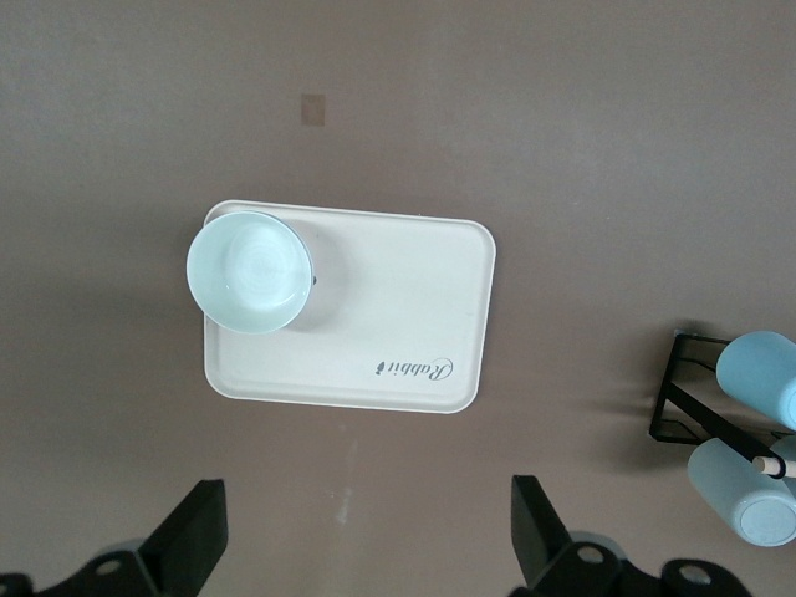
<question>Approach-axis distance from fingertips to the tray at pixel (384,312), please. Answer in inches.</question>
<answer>14.5</answer>
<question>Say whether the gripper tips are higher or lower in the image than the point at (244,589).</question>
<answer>higher</answer>
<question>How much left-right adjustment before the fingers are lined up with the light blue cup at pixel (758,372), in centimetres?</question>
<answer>right: 32.9</answer>
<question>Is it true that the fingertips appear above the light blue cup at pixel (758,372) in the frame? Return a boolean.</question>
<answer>false</answer>
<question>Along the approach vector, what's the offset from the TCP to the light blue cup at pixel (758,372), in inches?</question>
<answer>10.4</answer>
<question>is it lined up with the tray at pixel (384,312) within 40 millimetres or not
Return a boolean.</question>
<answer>true</answer>
